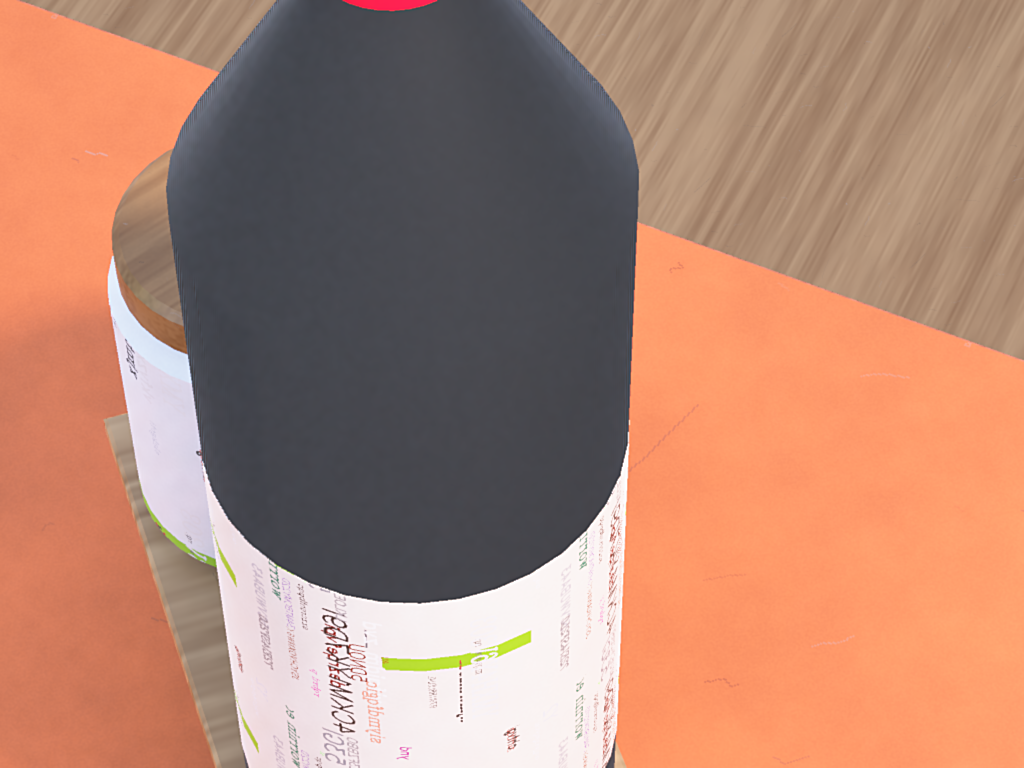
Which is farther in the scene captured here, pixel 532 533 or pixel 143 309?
pixel 143 309

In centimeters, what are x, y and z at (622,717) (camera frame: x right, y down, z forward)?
(3.0, 9.0, 88.5)

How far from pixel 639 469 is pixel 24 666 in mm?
181

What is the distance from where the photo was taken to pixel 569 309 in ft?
1.942

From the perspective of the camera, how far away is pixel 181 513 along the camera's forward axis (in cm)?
81.8

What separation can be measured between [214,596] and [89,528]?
10.0 centimetres

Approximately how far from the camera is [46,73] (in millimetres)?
1021

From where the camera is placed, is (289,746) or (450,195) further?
(289,746)

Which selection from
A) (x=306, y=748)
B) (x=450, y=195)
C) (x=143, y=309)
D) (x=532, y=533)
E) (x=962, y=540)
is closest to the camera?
(x=450, y=195)

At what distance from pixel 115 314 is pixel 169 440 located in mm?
35

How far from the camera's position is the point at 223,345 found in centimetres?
60.3

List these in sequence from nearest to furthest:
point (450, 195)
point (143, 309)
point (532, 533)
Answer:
point (450, 195)
point (532, 533)
point (143, 309)

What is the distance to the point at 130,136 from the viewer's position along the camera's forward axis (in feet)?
3.301

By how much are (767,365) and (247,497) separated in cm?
33.8

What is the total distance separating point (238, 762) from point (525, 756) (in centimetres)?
11.9

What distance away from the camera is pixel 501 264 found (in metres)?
0.581

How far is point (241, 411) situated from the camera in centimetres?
61.6

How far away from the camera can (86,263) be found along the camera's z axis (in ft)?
3.206

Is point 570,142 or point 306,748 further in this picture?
point 306,748

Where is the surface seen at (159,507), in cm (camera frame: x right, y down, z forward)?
(-8.9, 3.1, 82.6)

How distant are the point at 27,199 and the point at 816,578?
0.268m

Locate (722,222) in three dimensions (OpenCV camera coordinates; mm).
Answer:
(139, -106, 2166)

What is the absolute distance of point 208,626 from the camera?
2.713 ft
